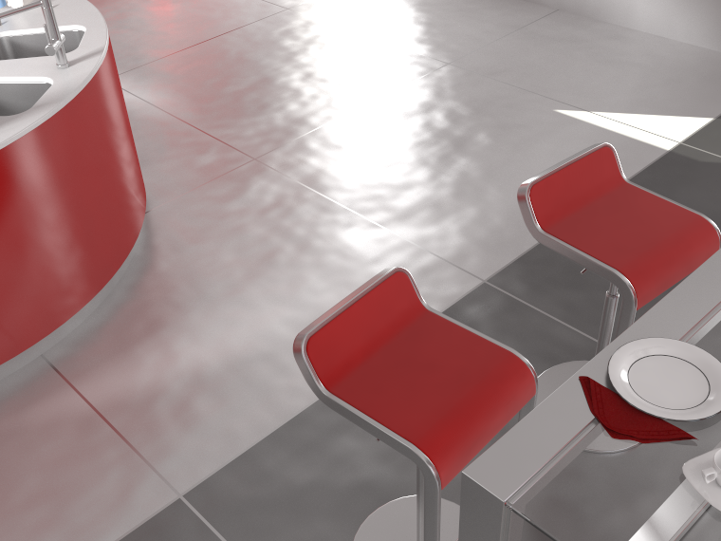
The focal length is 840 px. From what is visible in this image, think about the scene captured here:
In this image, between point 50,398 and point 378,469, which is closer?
point 378,469

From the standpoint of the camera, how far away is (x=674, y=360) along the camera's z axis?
1.61m

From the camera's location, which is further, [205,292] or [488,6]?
[488,6]

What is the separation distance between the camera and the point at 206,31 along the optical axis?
226 inches

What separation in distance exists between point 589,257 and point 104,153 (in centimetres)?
193

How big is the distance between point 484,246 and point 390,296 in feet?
5.24

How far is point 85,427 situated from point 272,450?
68cm

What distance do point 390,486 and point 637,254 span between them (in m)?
1.02

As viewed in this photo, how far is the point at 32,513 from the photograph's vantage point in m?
2.60

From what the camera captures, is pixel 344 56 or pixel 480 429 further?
pixel 344 56

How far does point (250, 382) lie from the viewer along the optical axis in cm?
303

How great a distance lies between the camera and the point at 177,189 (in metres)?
4.12

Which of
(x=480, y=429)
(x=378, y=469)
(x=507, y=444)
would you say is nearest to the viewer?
(x=507, y=444)

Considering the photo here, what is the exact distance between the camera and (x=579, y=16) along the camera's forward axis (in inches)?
221

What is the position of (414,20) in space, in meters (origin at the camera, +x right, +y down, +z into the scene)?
(0.36, -1.68, 5.70)

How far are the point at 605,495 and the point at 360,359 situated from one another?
2.54ft

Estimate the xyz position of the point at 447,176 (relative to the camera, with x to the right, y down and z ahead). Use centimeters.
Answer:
(42, -46, 410)

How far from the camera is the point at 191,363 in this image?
3118mm

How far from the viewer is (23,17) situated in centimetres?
363

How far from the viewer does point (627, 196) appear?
2.54 m

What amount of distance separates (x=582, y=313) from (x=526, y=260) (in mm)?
384

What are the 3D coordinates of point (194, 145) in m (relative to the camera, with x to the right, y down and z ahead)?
(-0.88, -0.67, 4.47)

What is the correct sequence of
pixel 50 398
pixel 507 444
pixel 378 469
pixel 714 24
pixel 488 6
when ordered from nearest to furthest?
pixel 507 444, pixel 378 469, pixel 50 398, pixel 714 24, pixel 488 6
